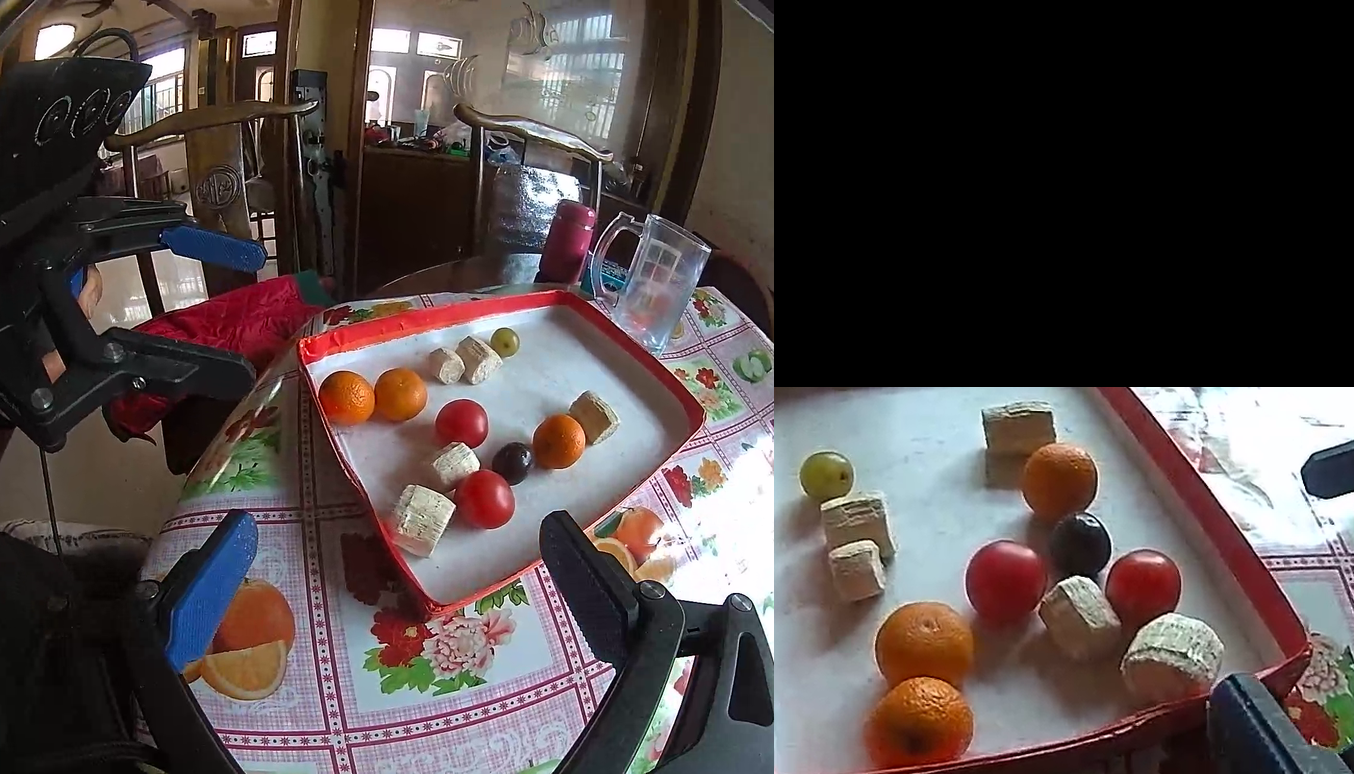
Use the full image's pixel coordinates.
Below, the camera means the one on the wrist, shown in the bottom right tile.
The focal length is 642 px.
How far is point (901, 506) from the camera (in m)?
0.313
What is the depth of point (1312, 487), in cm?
19.3
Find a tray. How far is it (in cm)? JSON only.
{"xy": [1157, 514], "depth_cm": 30.1}
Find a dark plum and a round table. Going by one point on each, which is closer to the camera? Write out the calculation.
Dark plum: pixel (1078, 545), depth ~ 26.3 cm
Round table: pixel (1279, 418), depth ~ 36.5 cm
Compare the depths: 26.3 < 36.5
Closer to the camera: dark plum
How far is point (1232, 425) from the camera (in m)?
0.361
